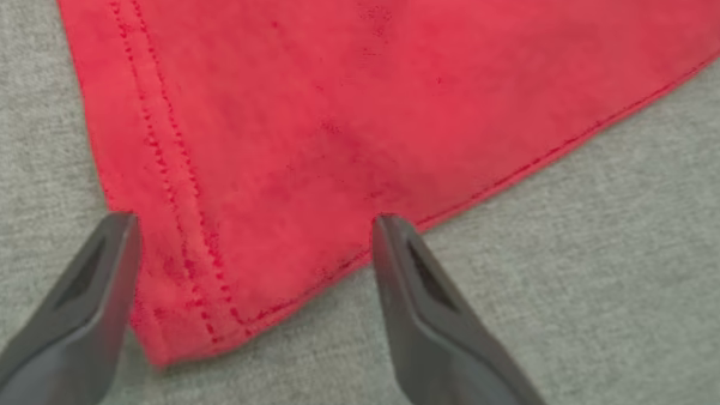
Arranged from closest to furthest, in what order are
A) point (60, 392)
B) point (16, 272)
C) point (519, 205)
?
point (60, 392) < point (16, 272) < point (519, 205)

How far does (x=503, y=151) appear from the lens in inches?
5.66

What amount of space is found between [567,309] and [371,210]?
4.7cm

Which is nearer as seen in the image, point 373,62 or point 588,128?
point 373,62

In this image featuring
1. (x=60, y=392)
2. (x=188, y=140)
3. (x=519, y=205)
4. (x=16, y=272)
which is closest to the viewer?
(x=60, y=392)

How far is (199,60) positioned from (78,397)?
82 millimetres

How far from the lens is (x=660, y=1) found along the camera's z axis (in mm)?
179

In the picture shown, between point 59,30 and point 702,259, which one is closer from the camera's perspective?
point 59,30

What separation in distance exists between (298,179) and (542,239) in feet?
0.187

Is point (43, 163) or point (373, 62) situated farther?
point (373, 62)

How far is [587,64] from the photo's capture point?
162 millimetres

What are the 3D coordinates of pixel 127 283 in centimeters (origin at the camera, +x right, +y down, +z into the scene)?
(-3.6, 1.3, 8.5)

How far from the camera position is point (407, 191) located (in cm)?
13.0

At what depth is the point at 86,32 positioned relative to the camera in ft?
0.410

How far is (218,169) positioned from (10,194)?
0.042m

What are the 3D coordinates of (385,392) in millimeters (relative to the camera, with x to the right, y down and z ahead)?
(5, 36, 113)

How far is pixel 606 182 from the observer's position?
0.504 ft

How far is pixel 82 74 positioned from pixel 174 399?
73 millimetres

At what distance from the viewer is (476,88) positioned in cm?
14.5

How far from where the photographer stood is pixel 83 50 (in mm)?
123

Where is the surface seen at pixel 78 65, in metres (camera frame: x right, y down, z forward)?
(-0.062, -0.031, 0.120)

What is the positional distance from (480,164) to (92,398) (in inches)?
3.83

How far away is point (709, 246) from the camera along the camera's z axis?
0.156m
